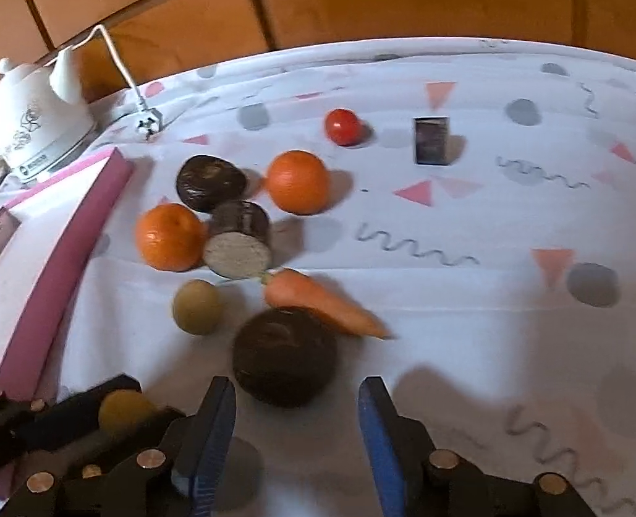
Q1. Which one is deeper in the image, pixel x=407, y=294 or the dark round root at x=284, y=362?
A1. pixel x=407, y=294

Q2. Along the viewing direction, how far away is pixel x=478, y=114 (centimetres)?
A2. 27 cm

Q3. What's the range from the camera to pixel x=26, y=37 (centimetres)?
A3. 44 cm

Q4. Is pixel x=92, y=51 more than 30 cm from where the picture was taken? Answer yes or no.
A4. yes

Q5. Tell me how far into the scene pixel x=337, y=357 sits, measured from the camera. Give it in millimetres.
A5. 147 mm

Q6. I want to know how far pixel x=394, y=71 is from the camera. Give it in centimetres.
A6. 36 cm

